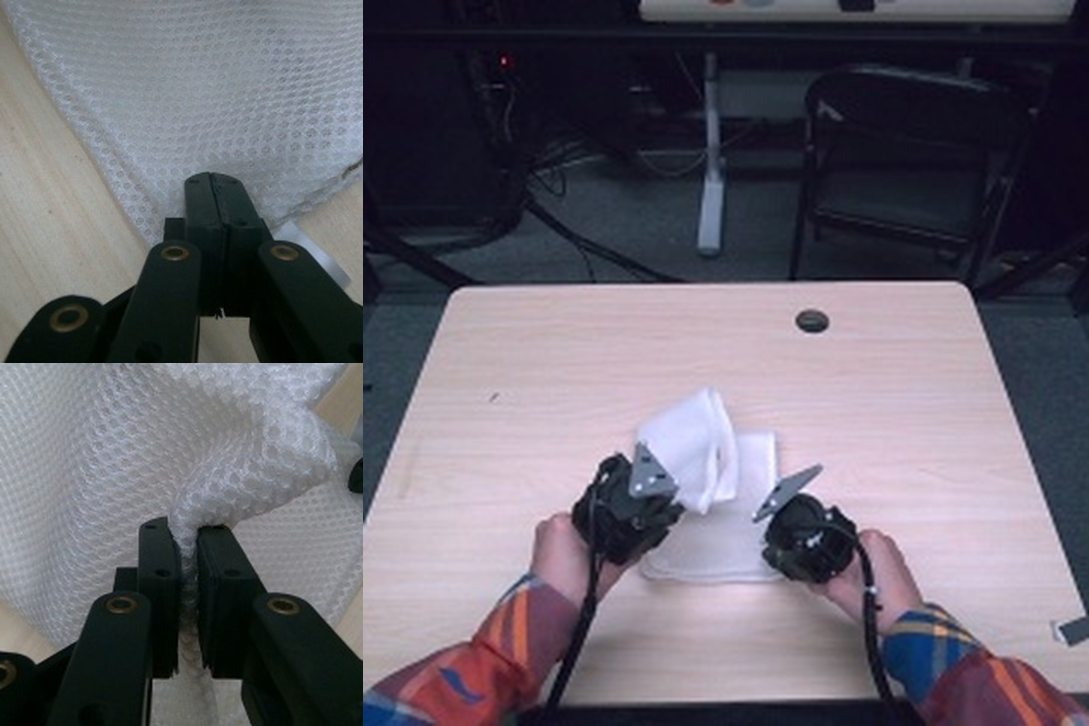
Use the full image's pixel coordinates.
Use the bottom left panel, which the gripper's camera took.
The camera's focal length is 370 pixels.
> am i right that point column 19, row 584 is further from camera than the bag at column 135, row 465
yes
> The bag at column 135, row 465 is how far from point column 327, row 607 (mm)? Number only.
108
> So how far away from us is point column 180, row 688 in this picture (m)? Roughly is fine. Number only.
0.11
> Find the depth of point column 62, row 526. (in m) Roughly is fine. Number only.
0.13
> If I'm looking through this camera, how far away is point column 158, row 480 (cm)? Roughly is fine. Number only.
12
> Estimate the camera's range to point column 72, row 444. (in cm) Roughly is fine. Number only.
13
